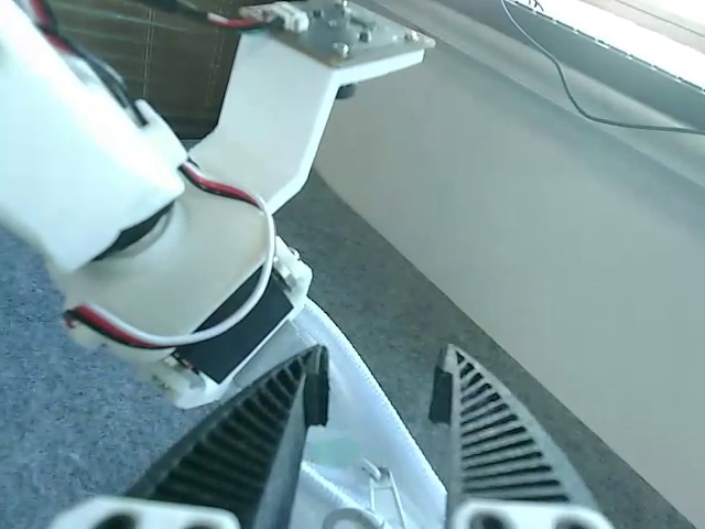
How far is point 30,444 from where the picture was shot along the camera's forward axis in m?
0.30

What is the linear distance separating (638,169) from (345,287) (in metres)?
0.28

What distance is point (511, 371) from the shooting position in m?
0.50

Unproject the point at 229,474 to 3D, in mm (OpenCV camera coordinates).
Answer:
(-23, 35, 84)

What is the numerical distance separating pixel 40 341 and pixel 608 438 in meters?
0.48

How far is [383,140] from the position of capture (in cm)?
58.4

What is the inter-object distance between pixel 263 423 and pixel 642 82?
0.38 meters

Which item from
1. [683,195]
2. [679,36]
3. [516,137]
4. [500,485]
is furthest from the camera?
[679,36]

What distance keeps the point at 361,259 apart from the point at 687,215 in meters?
0.31

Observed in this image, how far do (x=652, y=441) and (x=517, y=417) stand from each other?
0.42m

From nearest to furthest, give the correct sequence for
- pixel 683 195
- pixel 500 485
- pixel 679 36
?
pixel 500 485 < pixel 683 195 < pixel 679 36

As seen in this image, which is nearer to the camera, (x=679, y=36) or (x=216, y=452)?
(x=216, y=452)

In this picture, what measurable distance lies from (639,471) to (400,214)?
348 mm

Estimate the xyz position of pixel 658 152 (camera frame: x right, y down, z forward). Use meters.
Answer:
(0.210, -0.081, 0.358)

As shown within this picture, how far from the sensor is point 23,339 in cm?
35.1

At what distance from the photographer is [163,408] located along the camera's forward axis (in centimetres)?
34.7

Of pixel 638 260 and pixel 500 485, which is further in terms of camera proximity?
pixel 638 260

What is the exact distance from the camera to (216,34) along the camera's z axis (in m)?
0.64

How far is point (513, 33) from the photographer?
0.41 m

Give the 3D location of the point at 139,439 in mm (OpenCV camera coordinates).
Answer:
(-147, 113, 324)

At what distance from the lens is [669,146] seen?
351 mm

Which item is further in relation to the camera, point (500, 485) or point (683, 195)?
point (683, 195)

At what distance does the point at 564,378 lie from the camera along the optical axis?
1.571ft
